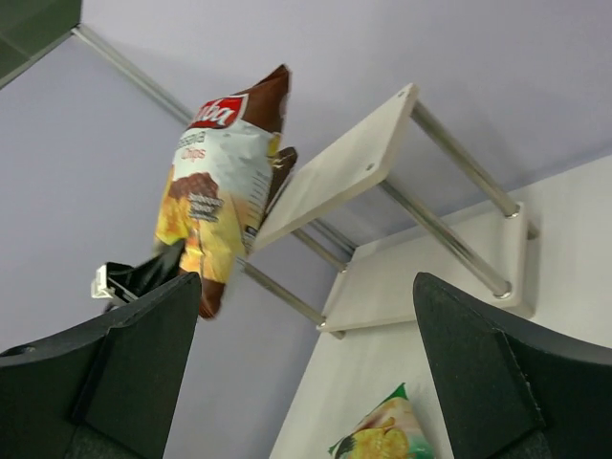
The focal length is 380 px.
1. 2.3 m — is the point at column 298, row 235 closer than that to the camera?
Yes.
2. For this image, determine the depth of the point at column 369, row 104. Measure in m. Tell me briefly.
That's 0.755 m.
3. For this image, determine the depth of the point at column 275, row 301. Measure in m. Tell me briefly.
1.014 m.
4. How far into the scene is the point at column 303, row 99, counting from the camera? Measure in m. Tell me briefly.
Depth: 0.809 m.
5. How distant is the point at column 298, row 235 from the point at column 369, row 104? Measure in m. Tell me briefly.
Roughly 0.350 m in a straight line.
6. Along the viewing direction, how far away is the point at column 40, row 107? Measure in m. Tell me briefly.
About 0.823 m from the camera.
